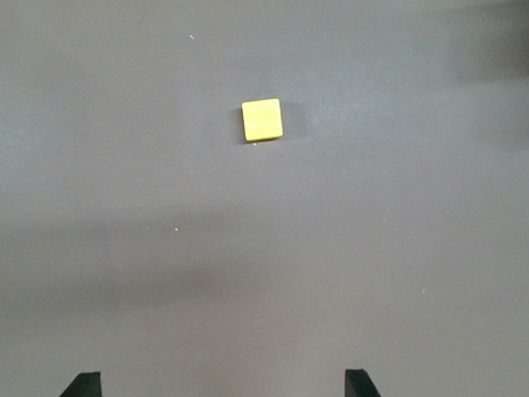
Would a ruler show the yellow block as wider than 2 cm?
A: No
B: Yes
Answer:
B: Yes
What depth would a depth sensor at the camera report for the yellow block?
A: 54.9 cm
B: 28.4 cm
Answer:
A: 54.9 cm
